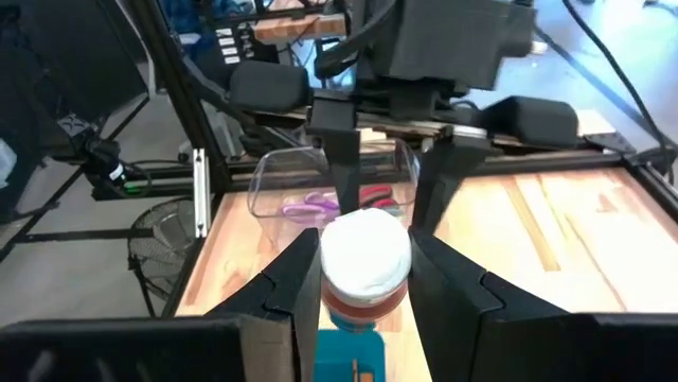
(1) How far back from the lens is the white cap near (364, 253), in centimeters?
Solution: 9.8 centimeters
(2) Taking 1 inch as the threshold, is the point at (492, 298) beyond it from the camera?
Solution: Yes
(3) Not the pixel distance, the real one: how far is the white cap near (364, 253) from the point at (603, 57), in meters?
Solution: 3.494 meters
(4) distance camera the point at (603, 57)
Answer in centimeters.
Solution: 269.1 centimeters
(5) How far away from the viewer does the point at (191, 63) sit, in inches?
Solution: 20.3 inches
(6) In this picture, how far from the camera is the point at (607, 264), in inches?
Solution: 18.1 inches
